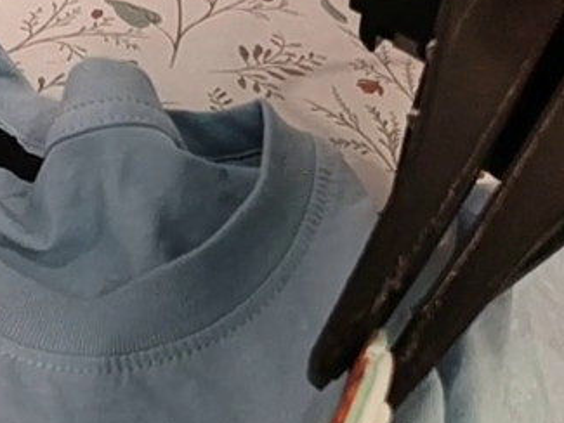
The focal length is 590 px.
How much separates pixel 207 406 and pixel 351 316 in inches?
2.50

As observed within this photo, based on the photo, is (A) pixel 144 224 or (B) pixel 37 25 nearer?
(A) pixel 144 224

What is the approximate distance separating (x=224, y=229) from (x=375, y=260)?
0.075m

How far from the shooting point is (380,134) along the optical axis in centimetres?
22.8

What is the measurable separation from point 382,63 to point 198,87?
0.299ft

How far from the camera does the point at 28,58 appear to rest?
217mm

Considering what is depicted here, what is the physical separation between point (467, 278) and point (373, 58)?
0.679 feet

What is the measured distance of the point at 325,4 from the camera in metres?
0.297

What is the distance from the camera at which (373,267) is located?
0.080 m

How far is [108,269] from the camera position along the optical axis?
0.477 feet

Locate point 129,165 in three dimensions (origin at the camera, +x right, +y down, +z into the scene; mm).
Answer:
(-41, -13, 156)

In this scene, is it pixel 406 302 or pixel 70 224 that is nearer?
pixel 406 302

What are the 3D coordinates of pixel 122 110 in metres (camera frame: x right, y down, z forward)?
(-0.045, -0.029, 0.161)

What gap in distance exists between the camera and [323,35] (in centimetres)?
27.2

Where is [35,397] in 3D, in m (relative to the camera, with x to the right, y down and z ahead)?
(-0.056, 0.042, 0.122)

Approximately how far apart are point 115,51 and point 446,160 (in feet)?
0.603

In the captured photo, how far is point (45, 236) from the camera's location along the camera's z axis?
0.483ft

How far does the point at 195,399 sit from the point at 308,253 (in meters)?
0.049

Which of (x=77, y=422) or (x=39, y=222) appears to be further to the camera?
(x=39, y=222)

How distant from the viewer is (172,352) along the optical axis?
5.33 inches

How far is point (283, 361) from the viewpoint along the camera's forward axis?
0.138m

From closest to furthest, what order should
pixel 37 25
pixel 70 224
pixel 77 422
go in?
1. pixel 77 422
2. pixel 70 224
3. pixel 37 25

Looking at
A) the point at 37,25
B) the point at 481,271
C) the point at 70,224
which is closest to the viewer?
the point at 481,271
